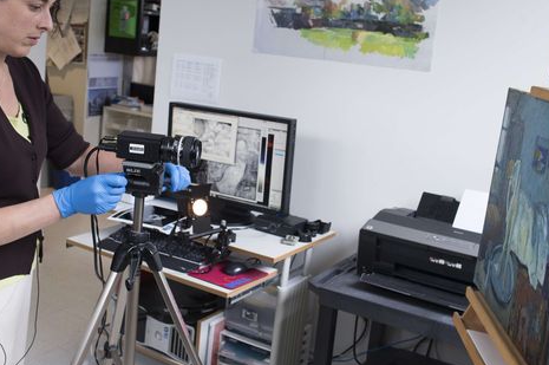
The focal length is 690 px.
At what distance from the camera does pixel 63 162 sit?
1.94 m

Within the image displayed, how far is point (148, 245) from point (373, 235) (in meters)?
0.82

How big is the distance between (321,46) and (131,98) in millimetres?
3685

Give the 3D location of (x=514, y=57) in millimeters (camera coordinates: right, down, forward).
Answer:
(821, -429, 2410)

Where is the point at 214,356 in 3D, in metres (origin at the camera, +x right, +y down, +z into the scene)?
(-0.23, 0.66, 2.62)

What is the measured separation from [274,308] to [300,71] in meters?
0.95

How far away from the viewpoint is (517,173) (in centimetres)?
145

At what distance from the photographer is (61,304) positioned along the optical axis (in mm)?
3507

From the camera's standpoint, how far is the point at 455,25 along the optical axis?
2498 mm

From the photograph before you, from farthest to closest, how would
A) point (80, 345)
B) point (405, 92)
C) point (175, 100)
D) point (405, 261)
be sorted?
point (175, 100), point (405, 92), point (405, 261), point (80, 345)

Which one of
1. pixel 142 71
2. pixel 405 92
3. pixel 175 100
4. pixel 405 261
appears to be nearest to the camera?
pixel 405 261

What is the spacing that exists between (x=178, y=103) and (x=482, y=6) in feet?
3.88

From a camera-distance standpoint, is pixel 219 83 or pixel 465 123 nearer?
pixel 465 123

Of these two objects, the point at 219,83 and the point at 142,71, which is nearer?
the point at 219,83

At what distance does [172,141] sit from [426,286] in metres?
0.98

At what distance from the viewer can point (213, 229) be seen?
249 cm

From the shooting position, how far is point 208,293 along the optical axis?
2725mm

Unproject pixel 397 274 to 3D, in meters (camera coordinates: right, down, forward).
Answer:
(0.39, 0.30, 2.24)

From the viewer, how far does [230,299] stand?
89.3 inches

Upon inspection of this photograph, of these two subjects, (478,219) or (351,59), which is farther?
(351,59)

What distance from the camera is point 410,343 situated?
2.74m

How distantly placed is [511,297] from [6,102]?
1.17 metres

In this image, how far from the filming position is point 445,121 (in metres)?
2.55
